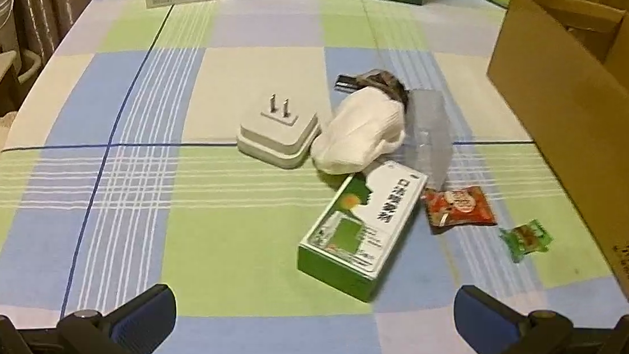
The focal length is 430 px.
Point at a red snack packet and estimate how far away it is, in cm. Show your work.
Pixel: (459, 208)
Endpoints: (458, 189), (461, 226)
Size in pixels = √((461 − 458)² + (226 − 189)²) = 37 px
Physical size ≈ 3.1 cm
Depth = focal length × physical size ÷ size in pixels = 430 × 3.1 ÷ 37 = 36.0 cm
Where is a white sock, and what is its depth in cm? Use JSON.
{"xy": [360, 139], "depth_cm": 32.8}
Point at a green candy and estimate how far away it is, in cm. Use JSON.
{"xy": [528, 239], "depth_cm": 31.9}
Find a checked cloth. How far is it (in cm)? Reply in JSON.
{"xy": [145, 188], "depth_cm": 34.1}
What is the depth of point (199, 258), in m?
0.301
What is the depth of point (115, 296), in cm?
26.9
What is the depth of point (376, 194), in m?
0.317
